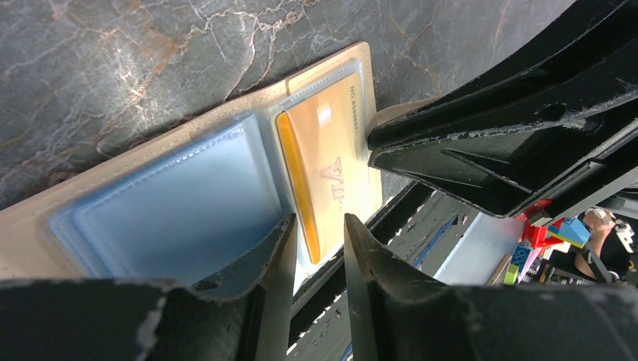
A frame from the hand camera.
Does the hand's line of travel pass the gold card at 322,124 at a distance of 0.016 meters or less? Nope.
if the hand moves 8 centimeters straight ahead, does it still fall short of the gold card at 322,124 Nope.
